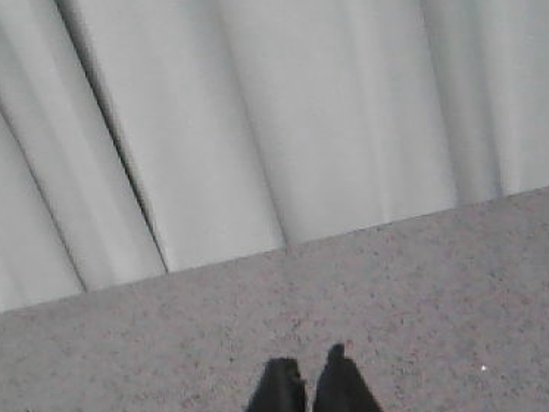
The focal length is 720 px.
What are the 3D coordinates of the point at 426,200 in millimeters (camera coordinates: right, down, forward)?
(133, -5, 629)

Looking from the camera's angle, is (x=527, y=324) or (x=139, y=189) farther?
(x=139, y=189)

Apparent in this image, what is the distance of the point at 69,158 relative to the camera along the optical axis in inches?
23.40

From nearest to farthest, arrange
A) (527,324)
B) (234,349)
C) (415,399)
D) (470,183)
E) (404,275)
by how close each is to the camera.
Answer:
(415,399)
(527,324)
(234,349)
(404,275)
(470,183)

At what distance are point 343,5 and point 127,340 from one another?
1.005 ft

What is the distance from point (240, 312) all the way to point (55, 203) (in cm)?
18.8

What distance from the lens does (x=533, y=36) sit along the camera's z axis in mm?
570

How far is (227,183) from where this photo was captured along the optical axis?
60.9 cm

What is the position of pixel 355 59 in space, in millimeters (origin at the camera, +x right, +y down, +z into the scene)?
(65, -117, 576)

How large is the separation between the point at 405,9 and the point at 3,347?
0.410m

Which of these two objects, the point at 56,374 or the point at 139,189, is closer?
the point at 56,374

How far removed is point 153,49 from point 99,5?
0.160 ft

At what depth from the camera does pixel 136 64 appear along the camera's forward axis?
22.06 inches

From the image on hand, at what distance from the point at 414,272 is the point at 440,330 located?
77 millimetres

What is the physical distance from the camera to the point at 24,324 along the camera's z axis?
0.615m

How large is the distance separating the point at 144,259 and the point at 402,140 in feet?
0.798

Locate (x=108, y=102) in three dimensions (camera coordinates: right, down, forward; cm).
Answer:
(-13.1, -8.2, 58.3)

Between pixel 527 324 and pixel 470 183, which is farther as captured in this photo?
pixel 470 183

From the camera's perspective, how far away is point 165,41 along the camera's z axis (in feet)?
1.825

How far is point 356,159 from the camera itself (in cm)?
61.7

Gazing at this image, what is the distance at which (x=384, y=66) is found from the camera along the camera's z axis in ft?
1.852

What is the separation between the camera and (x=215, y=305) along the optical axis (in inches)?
22.62

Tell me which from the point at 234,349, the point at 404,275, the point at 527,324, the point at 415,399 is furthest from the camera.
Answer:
the point at 404,275
